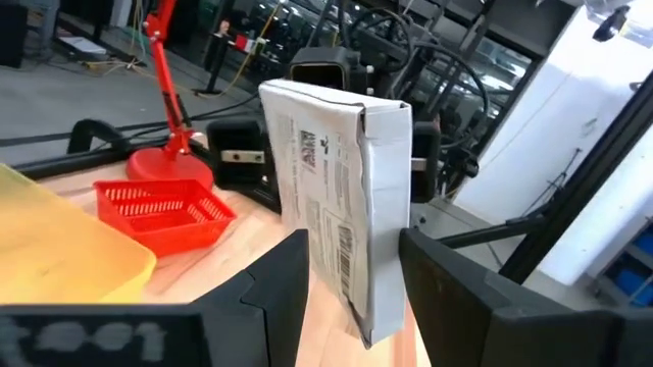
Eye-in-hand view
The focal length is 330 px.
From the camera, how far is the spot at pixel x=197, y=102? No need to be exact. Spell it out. three hundred ninety-nine centimetres
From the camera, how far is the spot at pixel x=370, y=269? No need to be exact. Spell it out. eleven centimetres
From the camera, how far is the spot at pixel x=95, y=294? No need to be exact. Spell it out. thirty-four centimetres
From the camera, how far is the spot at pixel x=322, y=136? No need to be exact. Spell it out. twelve centimetres
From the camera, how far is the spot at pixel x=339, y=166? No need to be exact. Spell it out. eleven centimetres
